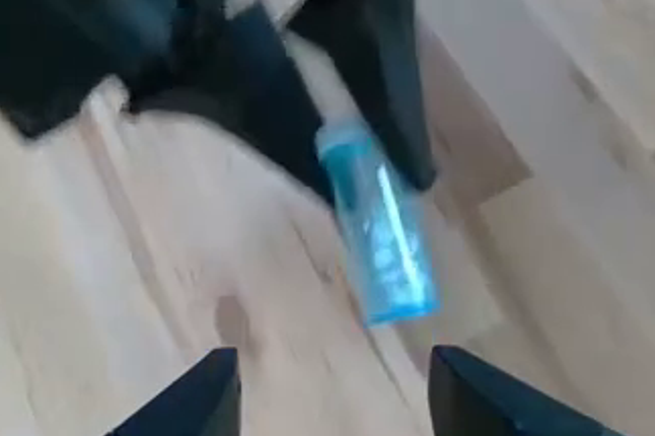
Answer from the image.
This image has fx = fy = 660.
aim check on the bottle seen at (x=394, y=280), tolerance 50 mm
Yes
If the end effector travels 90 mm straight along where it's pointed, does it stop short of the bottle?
No
